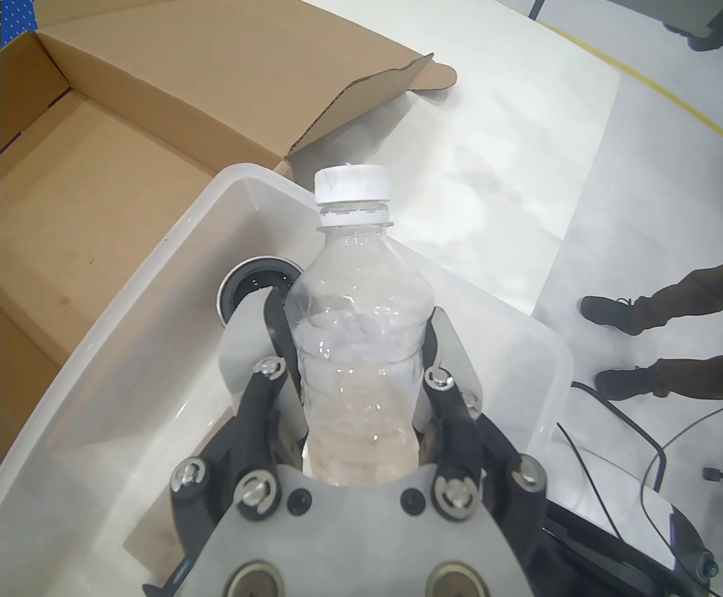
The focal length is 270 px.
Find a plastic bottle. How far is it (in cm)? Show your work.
Location: (357, 310)
Opposite edges: (287, 318), (424, 332)
Size in the image = sqrt((424 - 287)**2 + (332 - 318)**2) = 138 px
Physical size ~ 5.7 cm
Depth = focal length * physical size / size in the image = 270 * 5.7 / 138 = 11.2 cm
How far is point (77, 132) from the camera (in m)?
0.245
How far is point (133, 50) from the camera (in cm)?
20.2
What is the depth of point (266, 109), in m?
0.195
